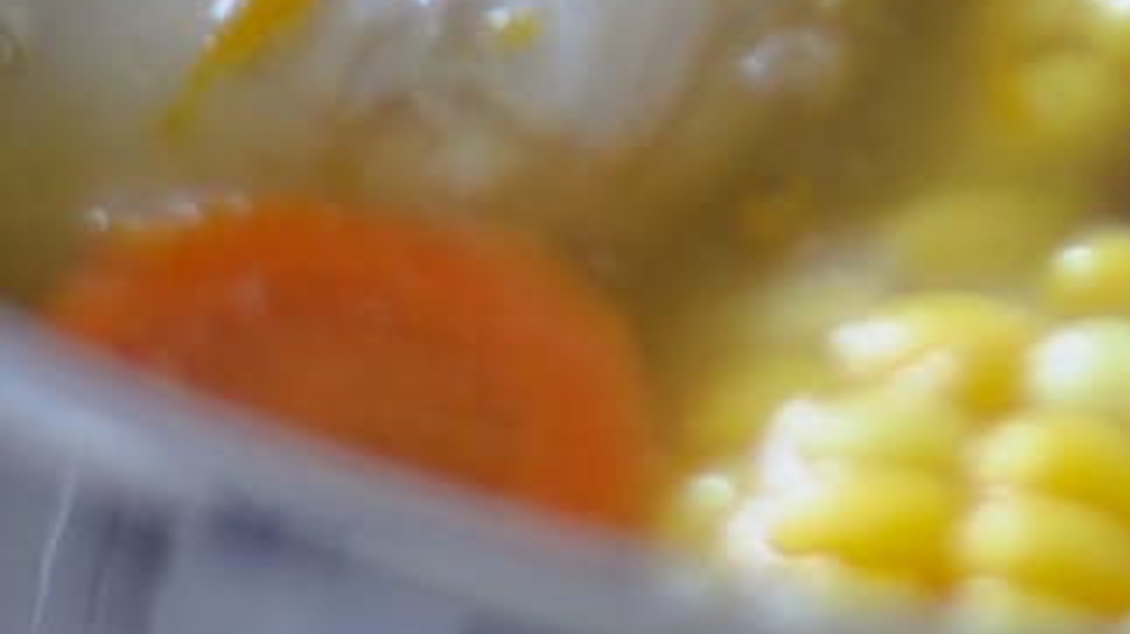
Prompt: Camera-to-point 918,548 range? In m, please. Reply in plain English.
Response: About 0.311 m.

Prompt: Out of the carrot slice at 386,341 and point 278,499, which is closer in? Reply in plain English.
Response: Point 278,499, it seems.

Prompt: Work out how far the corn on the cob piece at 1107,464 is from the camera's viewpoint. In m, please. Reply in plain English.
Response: Around 0.315 m.

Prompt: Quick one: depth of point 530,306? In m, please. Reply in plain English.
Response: That's 0.327 m.

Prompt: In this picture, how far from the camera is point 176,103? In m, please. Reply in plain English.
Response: Around 0.332 m.

